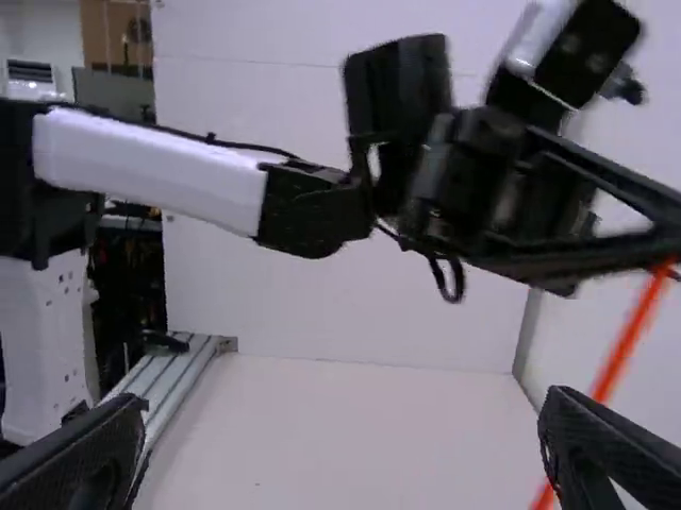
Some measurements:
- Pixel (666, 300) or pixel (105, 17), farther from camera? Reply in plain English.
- Of pixel (666, 300) and pixel (105, 17), the one farther from the camera is pixel (105, 17).
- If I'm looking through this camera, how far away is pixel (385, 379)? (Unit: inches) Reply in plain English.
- Pixel (385, 379) is at a depth of 34.4 inches.
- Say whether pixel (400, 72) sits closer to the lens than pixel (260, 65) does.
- yes
